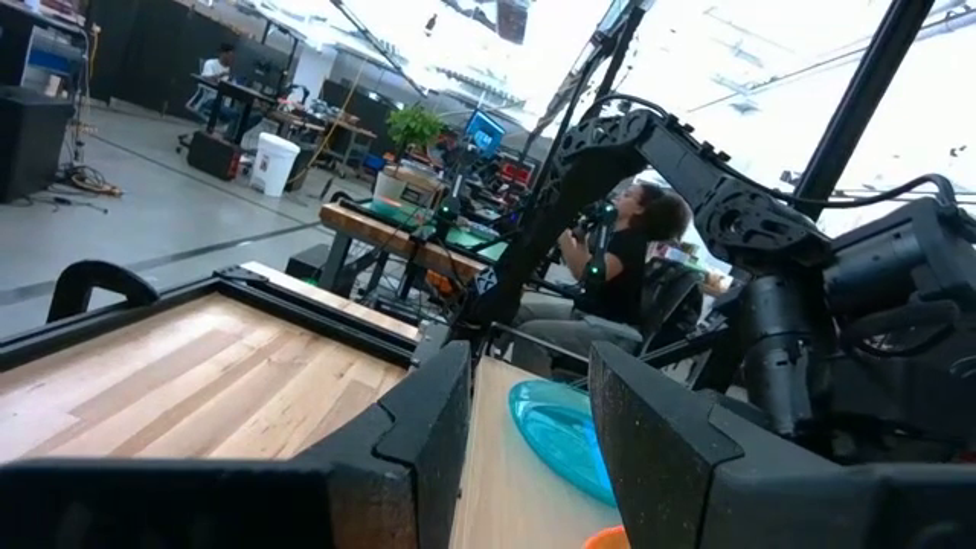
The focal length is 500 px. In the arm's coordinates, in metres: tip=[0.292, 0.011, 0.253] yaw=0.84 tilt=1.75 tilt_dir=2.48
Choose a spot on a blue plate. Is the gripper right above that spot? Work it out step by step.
Blue plate: at (546, 404)
Spot straight below the gripper: below the picture
Error right in the picture ~ 0.078 m
Error up in the picture ~ 0.266 m
Picture right, in the arm's axes = (cos(yaw), sin(yaw)) = (cos(0.84), sin(0.84)) = (0.667, 0.745)
Picture up, in the arm's axes = (-sin(yaw), cos(yaw)) = (-0.745, 0.667)
Move = error right * picture right + error up * picture up = 0.078 * (0.667, 0.745) + 0.266 * (-0.745, 0.667) = (-0.146, 0.236) m
Target = tip + move = (0.292, 0.011) + (-0.146, 0.236) = (0.146, 0.247) m
Distance to move = sqrt((-0.146)**2 + 0.236**2) = 0.278 m
Lined up (within 0.02 m)? 0.278 >= 0.02, so no
